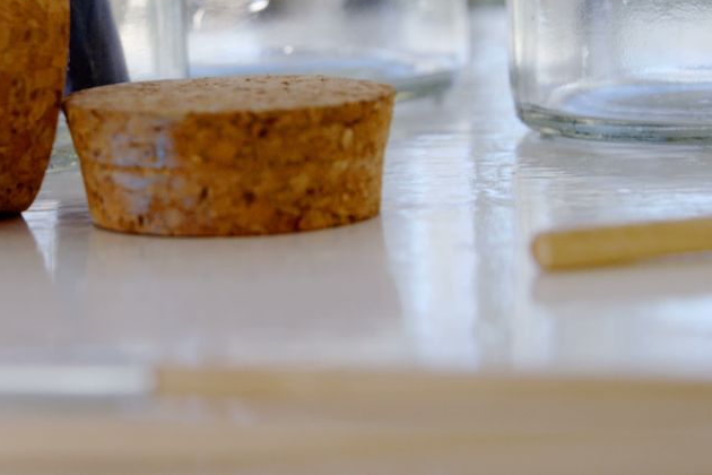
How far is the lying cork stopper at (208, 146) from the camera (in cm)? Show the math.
Edges: (76, 156), (385, 156)
Actual size ~ 6.4 cm
Size in the image = 385 - 76 = 309 px
Focal length ~ 3080 px
Distance = focal length * actual size / size in the image = 3080 * 6.4 / 309 = 63.8 cm
